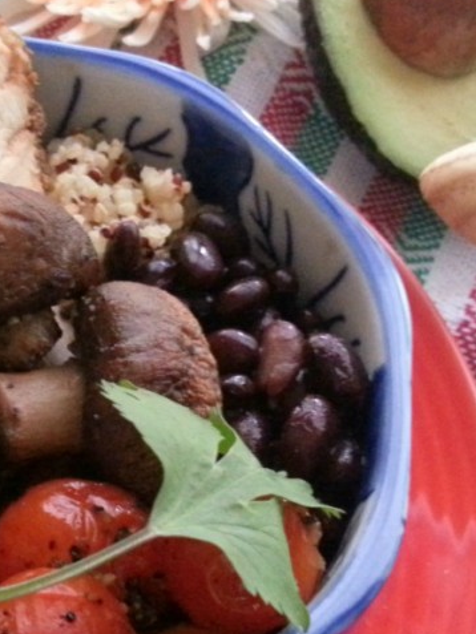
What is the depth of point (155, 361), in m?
0.203
